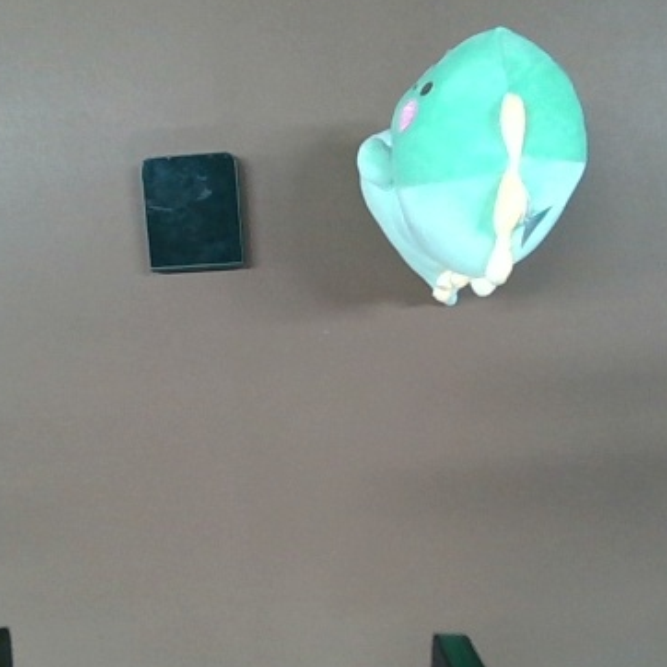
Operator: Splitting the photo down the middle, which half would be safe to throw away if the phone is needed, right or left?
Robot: Right.
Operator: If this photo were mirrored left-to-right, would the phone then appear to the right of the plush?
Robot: Yes.
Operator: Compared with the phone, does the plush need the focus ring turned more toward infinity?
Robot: No.
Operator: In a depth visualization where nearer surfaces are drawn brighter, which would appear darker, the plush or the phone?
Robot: The phone.
